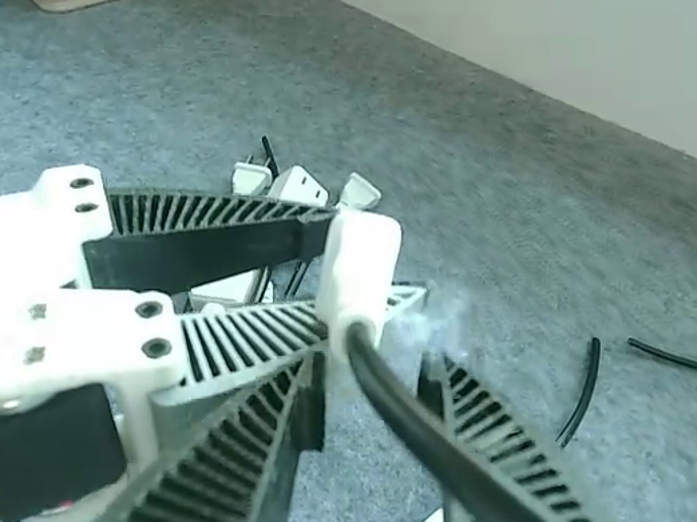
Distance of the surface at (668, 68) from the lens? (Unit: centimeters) Depth: 41.5 cm.
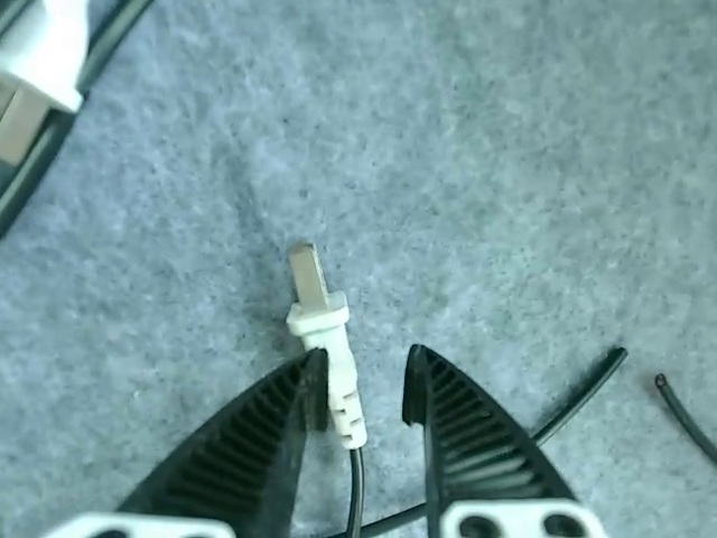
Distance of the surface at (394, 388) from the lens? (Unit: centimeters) Depth: 14.8 cm.
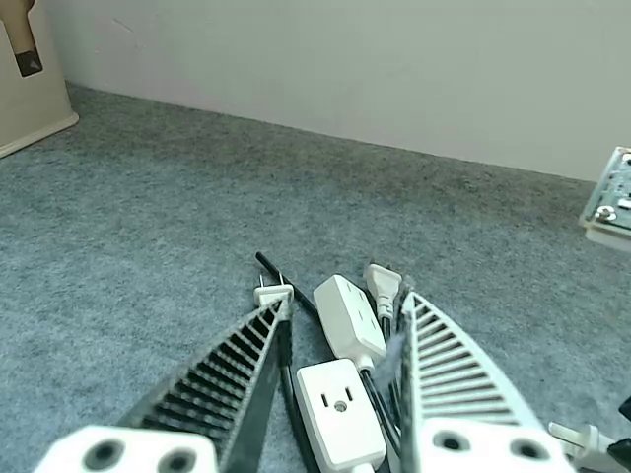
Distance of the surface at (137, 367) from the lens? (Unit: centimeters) Depth: 22.1 cm.
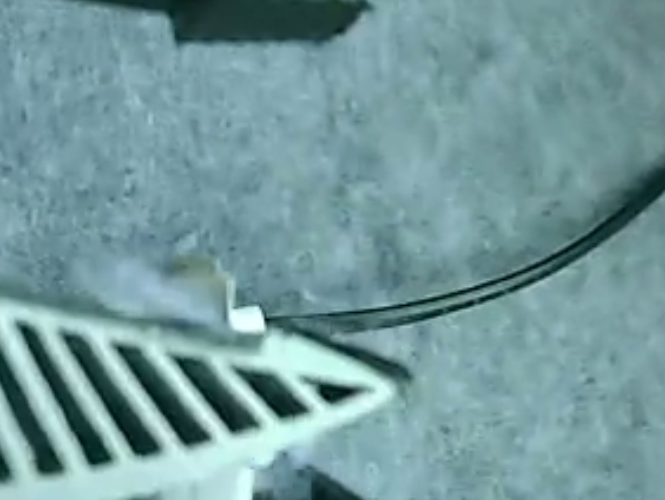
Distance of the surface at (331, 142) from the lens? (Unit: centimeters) Depth: 25.3 cm.
